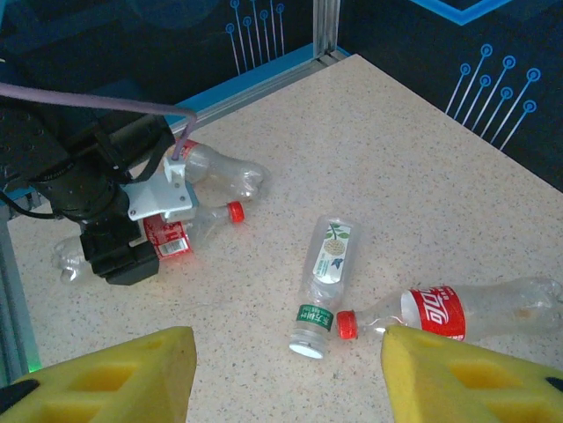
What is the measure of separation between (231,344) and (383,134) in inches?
16.04

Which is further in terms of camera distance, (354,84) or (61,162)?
(354,84)

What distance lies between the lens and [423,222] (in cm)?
48.0

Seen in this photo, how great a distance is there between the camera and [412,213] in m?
0.490

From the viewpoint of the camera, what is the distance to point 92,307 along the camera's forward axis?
0.441 m

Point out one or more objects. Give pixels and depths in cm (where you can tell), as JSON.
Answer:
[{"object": "clear green-label bottle", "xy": [325, 264]}, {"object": "red-label bottle", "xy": [457, 314], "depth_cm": 34.9}]

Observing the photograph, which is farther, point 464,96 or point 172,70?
point 172,70

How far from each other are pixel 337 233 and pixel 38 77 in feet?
1.625

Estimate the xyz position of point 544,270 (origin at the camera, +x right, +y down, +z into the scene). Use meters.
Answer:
(0.332, 0.071, 0.431)

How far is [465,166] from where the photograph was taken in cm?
53.1

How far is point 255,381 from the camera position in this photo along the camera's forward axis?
381 millimetres

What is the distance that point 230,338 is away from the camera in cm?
40.9

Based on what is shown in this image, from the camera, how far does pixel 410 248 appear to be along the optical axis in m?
0.459

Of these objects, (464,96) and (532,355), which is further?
(464,96)

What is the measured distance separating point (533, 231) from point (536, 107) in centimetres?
17.0

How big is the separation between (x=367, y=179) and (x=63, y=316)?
18.04 inches

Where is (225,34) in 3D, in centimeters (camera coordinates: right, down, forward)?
(-10.6, -33.2, 63.2)

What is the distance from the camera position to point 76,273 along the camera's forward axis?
46.8cm
